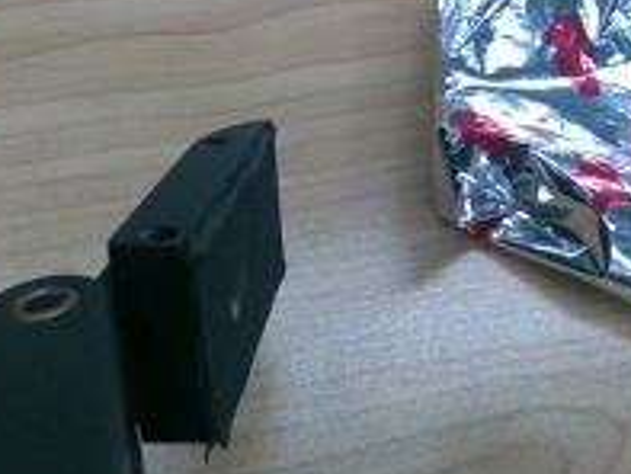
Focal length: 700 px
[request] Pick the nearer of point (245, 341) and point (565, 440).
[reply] point (245, 341)
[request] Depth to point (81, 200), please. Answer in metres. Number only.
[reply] 0.146
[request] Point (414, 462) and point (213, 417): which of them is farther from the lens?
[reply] point (414, 462)
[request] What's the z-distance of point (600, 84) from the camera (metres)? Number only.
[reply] 0.151
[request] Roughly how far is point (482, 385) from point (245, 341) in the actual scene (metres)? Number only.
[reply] 0.058
